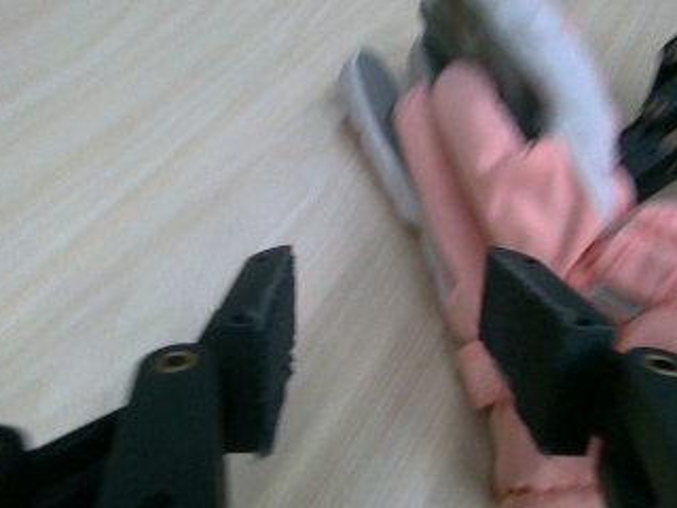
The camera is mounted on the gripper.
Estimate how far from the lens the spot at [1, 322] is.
approx. 166 millimeters

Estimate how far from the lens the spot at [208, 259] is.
approx. 185 millimeters

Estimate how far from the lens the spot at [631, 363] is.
approx. 65 millimeters

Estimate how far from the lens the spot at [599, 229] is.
approx. 119 millimeters

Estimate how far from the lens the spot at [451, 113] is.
approx. 154 millimeters

